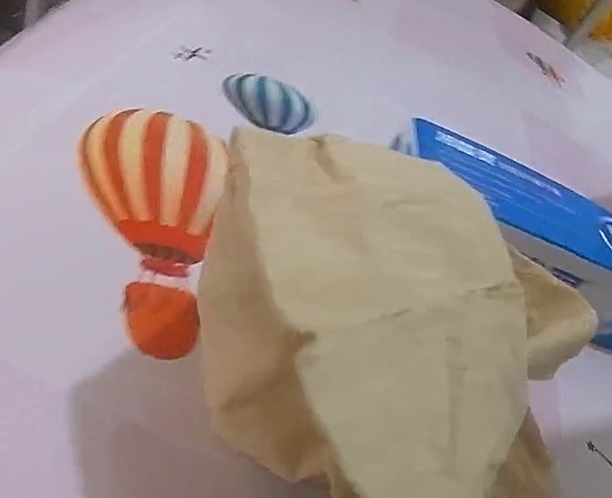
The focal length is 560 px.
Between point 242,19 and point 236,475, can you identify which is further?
point 242,19

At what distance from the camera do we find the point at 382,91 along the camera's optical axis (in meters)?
0.274

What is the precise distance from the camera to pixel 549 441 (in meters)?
0.156

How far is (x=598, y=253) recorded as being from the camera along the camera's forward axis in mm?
182

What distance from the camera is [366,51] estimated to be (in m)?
0.305

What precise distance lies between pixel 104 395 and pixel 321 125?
14.8cm

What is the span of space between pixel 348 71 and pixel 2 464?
0.779ft

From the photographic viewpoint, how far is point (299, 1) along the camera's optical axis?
32.2cm

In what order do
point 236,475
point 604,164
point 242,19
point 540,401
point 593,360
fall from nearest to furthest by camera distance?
point 236,475 → point 540,401 → point 593,360 → point 242,19 → point 604,164

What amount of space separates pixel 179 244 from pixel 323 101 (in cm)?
11.7

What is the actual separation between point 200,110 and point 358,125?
0.073 metres

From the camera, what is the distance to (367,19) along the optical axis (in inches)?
13.58

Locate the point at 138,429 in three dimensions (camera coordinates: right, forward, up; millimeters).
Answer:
(-38, 115, -38)

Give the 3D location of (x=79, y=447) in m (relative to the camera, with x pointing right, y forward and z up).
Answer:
(-0.050, 0.107, -0.040)

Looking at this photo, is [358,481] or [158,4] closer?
[358,481]

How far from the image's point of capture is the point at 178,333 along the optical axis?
136 mm

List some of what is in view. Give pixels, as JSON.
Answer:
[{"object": "crumpled brown paper napkin", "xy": [371, 302]}]

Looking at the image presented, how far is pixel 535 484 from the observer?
12.2 cm
